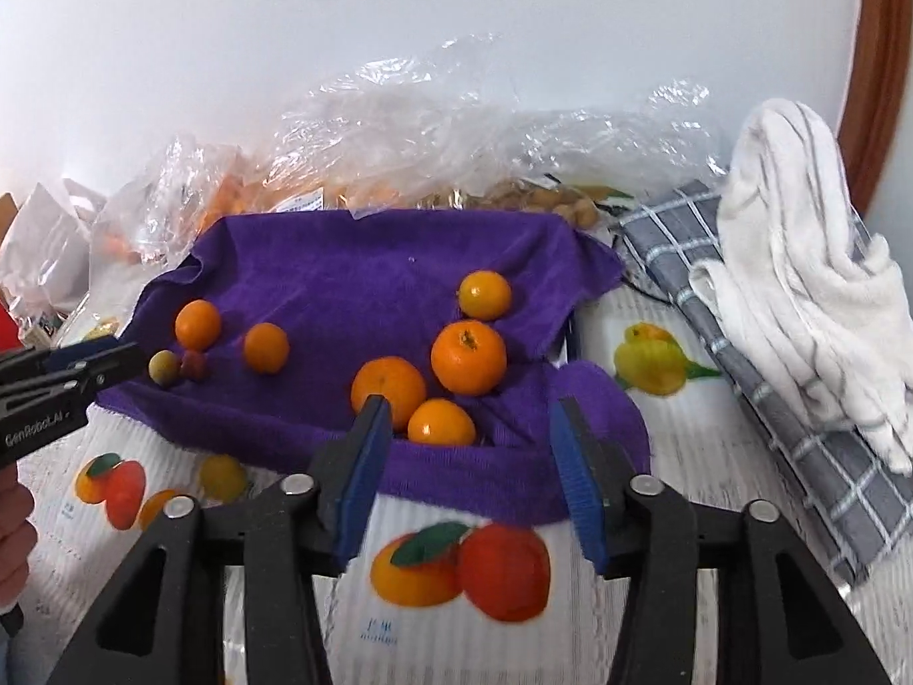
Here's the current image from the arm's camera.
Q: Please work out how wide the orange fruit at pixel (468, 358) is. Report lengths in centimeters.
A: About 4.0 centimeters across.
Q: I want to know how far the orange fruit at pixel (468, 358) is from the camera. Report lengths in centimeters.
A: Close to 21.2 centimeters.
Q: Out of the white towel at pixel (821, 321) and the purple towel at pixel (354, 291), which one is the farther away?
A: The purple towel sits farther back.
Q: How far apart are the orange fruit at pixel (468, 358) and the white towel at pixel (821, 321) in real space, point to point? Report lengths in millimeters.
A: Looks like 208 millimeters.
